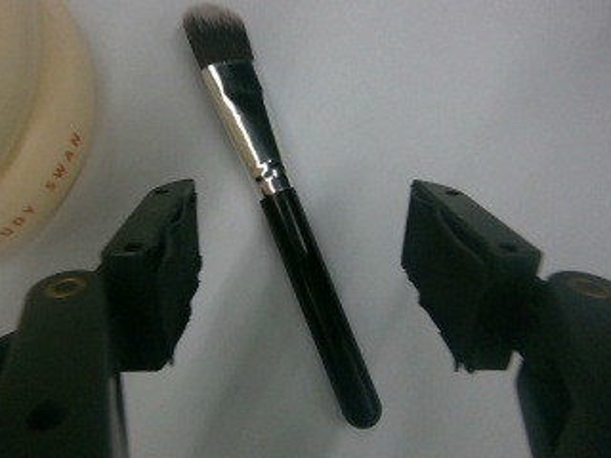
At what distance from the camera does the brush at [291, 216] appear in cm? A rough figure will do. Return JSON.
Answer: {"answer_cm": 12}
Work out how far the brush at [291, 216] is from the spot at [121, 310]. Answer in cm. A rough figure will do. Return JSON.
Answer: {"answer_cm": 6}
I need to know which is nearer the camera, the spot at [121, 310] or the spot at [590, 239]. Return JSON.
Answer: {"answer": "spot at [121, 310]"}
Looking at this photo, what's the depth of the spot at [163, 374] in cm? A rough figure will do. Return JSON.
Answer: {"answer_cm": 12}
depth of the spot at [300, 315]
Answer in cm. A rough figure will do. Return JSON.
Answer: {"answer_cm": 13}
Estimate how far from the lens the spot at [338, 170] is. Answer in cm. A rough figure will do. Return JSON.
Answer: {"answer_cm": 14}
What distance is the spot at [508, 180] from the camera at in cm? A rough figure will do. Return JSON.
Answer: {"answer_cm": 14}
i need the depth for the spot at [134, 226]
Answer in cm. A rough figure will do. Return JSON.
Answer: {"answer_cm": 8}
